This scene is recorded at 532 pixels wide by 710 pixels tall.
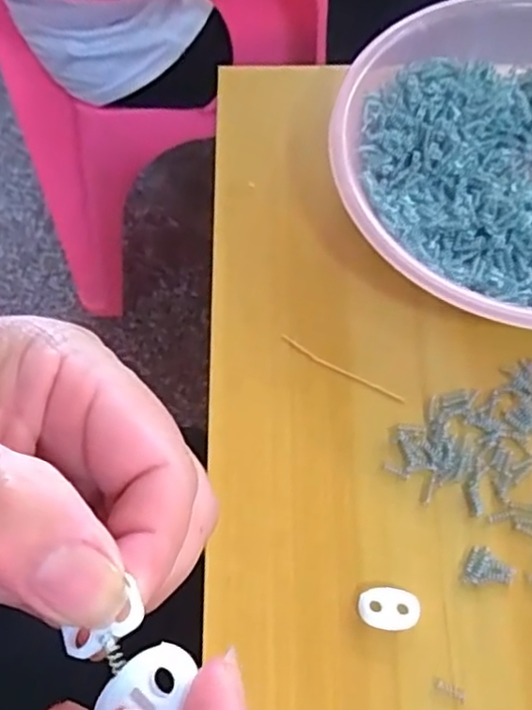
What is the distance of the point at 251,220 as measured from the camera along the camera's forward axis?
347 millimetres

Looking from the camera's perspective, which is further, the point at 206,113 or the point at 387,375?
the point at 206,113

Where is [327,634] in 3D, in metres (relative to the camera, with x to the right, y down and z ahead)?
(0.023, 0.106, 0.234)

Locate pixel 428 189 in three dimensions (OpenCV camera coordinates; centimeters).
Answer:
(7.4, -7.1, 32.6)

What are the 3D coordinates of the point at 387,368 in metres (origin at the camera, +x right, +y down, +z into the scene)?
(0.053, 0.009, 0.295)

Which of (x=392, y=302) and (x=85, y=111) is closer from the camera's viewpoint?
(x=392, y=302)

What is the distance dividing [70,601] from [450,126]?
0.289m

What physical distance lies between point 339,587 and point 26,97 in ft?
2.300

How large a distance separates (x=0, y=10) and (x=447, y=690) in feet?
2.363

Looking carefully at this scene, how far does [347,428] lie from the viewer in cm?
28.2

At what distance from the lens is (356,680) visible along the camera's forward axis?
0.224 metres

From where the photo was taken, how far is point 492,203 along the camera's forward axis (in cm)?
32.4

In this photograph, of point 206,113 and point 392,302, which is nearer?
point 392,302

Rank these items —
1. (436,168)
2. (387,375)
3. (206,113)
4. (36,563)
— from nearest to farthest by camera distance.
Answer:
(36,563) < (387,375) < (436,168) < (206,113)

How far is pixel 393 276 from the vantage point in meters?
0.322

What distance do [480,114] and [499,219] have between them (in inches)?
2.23

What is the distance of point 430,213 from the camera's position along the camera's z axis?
0.319 metres

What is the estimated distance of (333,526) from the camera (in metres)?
0.259

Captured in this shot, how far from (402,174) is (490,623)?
20.4cm

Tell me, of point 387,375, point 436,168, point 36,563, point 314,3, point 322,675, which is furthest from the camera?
point 314,3

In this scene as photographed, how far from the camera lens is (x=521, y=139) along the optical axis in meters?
0.354

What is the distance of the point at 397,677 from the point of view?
8.82 inches

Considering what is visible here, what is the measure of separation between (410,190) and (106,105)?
0.500 m
